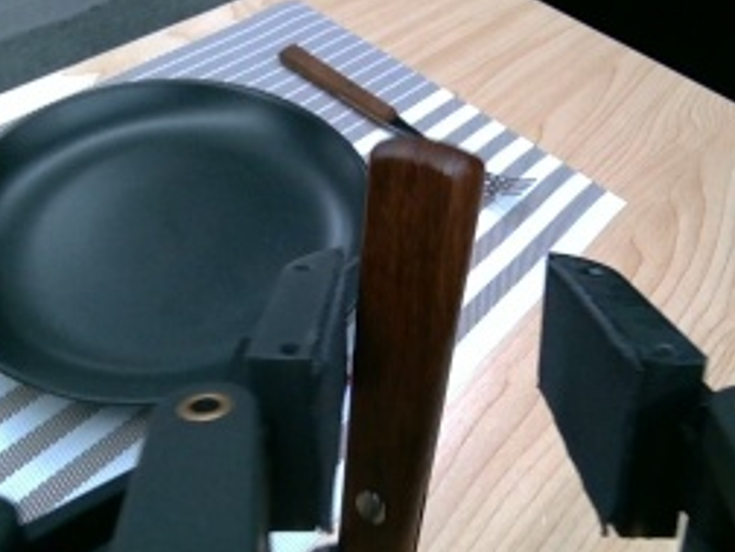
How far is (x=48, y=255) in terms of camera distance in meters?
0.315

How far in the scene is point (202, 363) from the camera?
28.5 centimetres

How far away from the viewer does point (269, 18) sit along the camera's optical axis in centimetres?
48.1

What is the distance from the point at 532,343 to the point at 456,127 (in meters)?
0.171

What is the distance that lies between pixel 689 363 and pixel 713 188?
400 millimetres

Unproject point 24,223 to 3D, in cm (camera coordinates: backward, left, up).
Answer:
(-32.2, 17.1, 2.6)

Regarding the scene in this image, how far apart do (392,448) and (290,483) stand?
0.073 ft

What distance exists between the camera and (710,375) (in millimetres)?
319

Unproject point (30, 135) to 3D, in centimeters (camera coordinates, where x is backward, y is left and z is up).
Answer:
(-34.3, 18.0, 7.5)

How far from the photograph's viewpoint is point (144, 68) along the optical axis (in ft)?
1.400

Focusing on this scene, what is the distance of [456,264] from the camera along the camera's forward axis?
0.275 feet

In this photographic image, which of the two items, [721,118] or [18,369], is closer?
[18,369]

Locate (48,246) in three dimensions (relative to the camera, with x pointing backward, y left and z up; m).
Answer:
(-0.318, 0.158, 0.015)

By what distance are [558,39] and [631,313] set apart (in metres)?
0.484

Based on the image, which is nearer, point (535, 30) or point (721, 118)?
point (721, 118)

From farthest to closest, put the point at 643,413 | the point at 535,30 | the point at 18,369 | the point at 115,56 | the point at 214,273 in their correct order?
1. the point at 535,30
2. the point at 115,56
3. the point at 214,273
4. the point at 18,369
5. the point at 643,413

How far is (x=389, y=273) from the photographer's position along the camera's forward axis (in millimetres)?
85

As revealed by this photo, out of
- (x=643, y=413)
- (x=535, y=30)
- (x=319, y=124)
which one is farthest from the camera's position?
(x=535, y=30)

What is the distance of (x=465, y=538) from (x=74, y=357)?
184 millimetres

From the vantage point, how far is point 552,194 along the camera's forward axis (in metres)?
0.392

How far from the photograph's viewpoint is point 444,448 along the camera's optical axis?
28.2cm

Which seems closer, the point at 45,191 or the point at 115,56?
the point at 45,191
